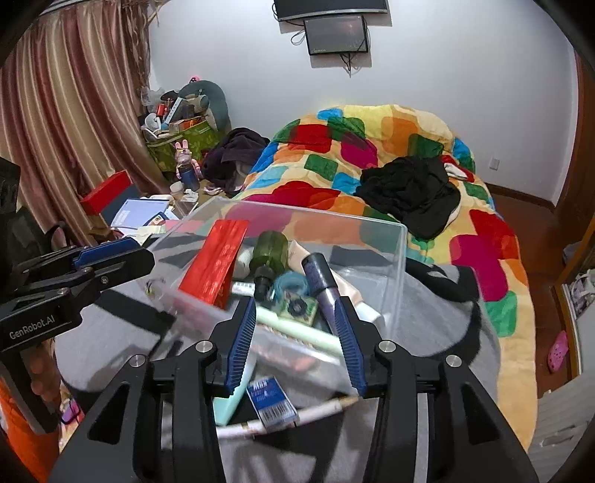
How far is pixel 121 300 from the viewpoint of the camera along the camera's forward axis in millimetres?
261

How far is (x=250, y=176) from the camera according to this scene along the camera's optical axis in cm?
81.5

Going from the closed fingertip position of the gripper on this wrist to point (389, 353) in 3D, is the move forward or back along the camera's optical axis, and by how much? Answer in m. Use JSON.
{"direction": "back", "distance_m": 0.059}

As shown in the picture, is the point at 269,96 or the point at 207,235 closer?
the point at 207,235

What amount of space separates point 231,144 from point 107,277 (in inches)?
38.53

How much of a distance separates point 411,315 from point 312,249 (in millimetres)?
144

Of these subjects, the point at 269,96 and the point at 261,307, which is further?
the point at 269,96

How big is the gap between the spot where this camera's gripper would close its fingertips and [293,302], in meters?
0.089

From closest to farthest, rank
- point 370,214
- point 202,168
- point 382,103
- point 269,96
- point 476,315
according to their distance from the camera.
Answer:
point 476,315 → point 370,214 → point 202,168 → point 382,103 → point 269,96

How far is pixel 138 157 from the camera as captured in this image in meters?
1.451

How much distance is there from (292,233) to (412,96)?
1583 mm

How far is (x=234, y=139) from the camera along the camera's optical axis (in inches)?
39.57

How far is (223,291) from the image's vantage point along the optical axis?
0.233 meters

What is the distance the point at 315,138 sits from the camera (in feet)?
2.432

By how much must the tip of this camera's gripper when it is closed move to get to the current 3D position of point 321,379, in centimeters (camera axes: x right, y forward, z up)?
(2.2, 3.1, -6.9)

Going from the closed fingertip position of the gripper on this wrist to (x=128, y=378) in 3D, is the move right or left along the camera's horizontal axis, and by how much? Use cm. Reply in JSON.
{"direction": "left", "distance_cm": 5.6}

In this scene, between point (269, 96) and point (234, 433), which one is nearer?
point (234, 433)

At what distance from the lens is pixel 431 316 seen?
0.201 metres

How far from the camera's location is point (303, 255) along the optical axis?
0.887ft

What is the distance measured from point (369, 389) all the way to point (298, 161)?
713 millimetres

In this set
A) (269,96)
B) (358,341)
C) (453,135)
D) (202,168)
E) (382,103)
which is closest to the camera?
(358,341)

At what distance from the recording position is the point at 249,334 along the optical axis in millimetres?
101

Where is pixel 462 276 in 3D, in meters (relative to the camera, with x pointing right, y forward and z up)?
(0.224, 0.241, -0.039)

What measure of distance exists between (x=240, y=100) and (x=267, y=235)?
1.755 metres

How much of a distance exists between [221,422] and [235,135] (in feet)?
3.807

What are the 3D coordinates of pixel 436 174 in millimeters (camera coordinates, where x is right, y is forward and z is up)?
(442, 579, 223)

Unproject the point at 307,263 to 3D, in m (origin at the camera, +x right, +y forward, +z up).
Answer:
(0.015, 0.237, -0.017)
